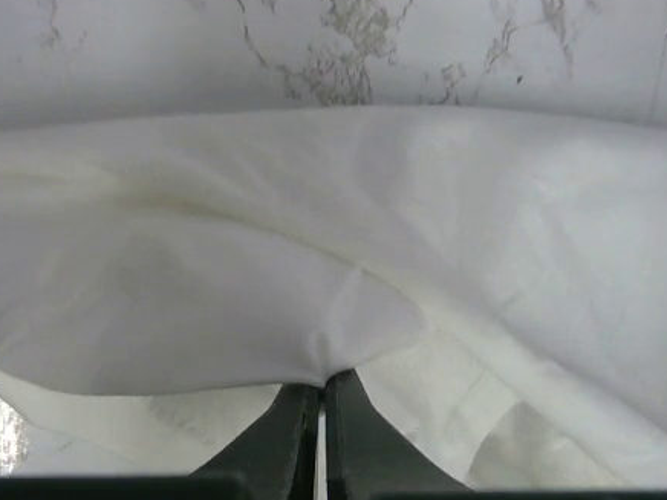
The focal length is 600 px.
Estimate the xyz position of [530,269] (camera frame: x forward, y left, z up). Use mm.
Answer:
(312, -102, -11)

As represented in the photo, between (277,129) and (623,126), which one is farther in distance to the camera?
(623,126)

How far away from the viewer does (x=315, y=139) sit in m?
0.26

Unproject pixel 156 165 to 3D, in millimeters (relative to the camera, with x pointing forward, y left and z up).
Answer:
(220, 64, 30)

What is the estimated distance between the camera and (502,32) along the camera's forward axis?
11.02 inches

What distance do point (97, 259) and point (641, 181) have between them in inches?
10.97

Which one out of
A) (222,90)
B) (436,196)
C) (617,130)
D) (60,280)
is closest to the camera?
(60,280)

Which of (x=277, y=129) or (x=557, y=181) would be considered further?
(x=557, y=181)

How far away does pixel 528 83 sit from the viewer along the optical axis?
0.946 feet

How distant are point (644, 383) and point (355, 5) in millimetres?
278

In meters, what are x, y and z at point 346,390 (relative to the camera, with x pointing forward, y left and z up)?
(0.115, -0.003, -0.027)

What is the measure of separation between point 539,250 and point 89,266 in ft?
0.71

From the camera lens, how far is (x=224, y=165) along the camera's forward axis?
0.23 meters

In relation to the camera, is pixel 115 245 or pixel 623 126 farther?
pixel 623 126

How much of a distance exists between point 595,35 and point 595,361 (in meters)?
0.17

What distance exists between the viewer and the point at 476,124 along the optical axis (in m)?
0.28

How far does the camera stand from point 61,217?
21.7 cm

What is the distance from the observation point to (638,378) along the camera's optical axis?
0.36m

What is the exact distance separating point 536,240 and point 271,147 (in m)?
0.15

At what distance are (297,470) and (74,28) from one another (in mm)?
201

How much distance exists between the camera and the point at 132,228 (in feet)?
0.72

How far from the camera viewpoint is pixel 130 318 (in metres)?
0.21

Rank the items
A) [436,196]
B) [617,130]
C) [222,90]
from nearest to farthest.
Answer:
1. [222,90]
2. [436,196]
3. [617,130]
